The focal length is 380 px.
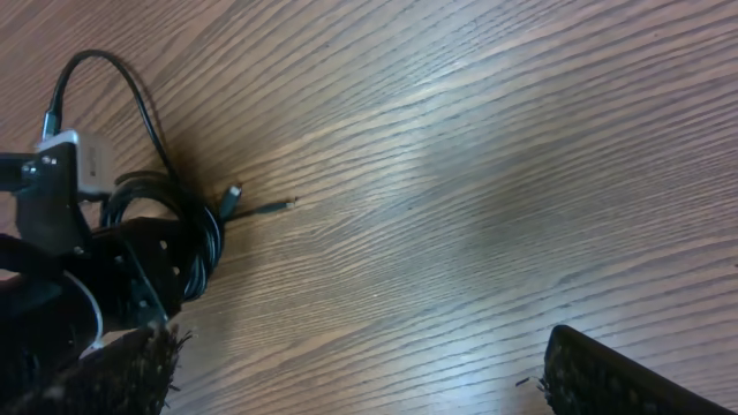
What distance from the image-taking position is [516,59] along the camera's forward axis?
0.799 feet

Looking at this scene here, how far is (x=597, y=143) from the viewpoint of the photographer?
0.793ft

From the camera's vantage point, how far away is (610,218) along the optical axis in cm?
24.9

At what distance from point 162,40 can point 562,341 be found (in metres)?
0.35

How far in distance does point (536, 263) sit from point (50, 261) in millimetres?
309

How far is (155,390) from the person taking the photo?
0.279 feet

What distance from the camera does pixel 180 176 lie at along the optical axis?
33.7 centimetres

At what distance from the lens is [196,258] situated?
1.005 ft

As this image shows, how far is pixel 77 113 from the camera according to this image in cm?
35.3

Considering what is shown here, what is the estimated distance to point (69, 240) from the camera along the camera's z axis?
0.23m

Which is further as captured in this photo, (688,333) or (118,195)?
(118,195)

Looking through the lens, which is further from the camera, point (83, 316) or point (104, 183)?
point (104, 183)

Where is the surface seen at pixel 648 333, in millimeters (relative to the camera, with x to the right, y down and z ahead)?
(198, 89, 259)

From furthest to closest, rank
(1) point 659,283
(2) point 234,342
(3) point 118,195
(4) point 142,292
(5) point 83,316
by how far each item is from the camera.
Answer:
(2) point 234,342
(3) point 118,195
(1) point 659,283
(4) point 142,292
(5) point 83,316

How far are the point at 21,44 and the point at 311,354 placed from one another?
1.318 ft

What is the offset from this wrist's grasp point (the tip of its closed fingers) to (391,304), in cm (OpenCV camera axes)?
(2.1, 4.7, 21.3)

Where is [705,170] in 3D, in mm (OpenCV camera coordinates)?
(210, -22, 229)

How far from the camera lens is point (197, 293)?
31.2 cm

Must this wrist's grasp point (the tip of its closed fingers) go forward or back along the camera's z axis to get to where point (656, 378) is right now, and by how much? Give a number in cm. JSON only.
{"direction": "back", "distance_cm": 2.8}

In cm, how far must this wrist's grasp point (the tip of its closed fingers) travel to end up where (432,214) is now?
19.6

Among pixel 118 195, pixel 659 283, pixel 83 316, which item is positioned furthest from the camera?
pixel 118 195

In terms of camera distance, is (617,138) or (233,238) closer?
(617,138)

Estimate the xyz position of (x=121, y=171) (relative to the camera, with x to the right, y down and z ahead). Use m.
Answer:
(-0.233, -0.033, 0.354)

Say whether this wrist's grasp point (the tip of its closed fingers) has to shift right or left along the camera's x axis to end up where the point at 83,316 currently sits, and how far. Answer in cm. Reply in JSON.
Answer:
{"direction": "left", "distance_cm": 15.9}

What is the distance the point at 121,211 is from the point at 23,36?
0.635 ft

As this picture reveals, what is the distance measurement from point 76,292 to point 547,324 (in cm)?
30.9

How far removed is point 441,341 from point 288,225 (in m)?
0.16
